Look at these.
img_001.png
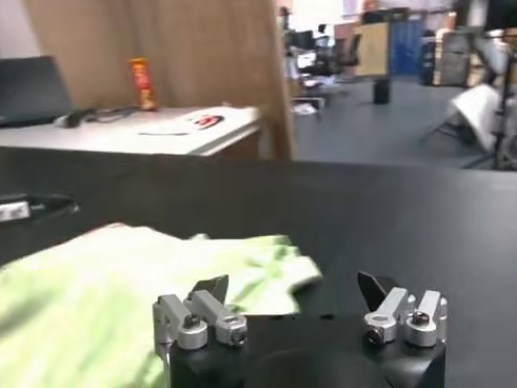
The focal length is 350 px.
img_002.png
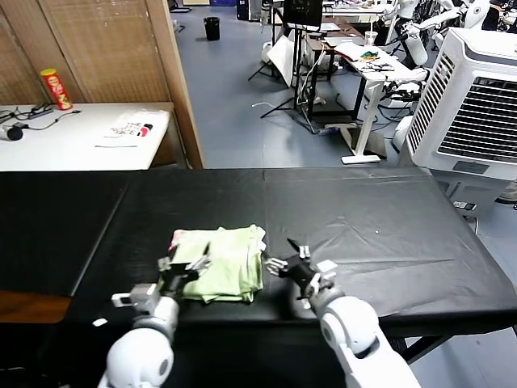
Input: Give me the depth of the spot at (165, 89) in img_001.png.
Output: 164.5 cm.
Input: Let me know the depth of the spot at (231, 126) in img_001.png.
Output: 106.2 cm.
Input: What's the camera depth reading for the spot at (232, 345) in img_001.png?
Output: 14.6 cm.
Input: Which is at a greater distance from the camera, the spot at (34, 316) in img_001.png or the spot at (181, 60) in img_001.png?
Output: The spot at (181, 60) in img_001.png.
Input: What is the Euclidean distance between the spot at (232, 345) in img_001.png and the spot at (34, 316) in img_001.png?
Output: 20.2 cm.
